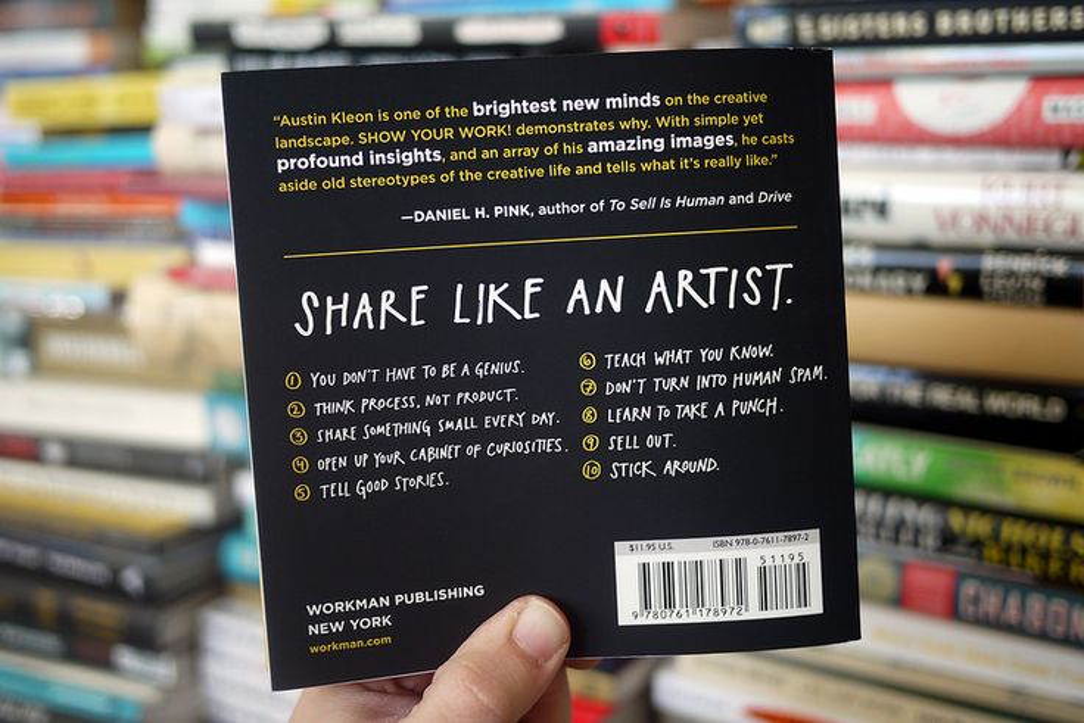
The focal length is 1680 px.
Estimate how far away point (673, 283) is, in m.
0.42
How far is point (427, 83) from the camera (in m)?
0.41
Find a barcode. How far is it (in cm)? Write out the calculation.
Position in the image: (719, 577)
Opposite edges: (617, 585), (819, 572)
Span in the image = √((819 − 617)² + (585 − 572)²) = 202 px
Actual span ≈ 5.1 cm
Depth = focal length × actual span / span in the image = 1680 × 5.1 / 202 = 42.4 cm
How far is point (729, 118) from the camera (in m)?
0.41
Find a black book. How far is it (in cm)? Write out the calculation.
Position in the image: (542, 355)
Opposite edges: (237, 254), (847, 452)
Span in the image = √((847 − 237)² + (452 − 254)²) = 641 px
Actual span ≈ 16.0 cm
Depth = focal length × actual span / span in the image = 1680 × 16.0 / 641 = 41.9 cm
